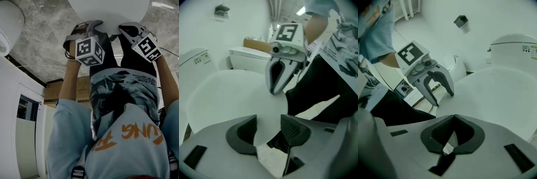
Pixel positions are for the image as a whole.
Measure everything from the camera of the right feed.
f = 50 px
(1) depth from camera for the spot at pixel 451,47
Solution: 108.6 centimetres.
(2) Which object lies further away from the lens, the spot at pixel 437,90 or the spot at pixel 450,51?
Solution: The spot at pixel 437,90.
(3) Depth-wise, the spot at pixel 450,81 or the spot at pixel 423,109: which comes first?
Solution: The spot at pixel 450,81.
(4) In this picture, how far from the camera is the spot at pixel 415,70?
Solution: 13.3 centimetres.
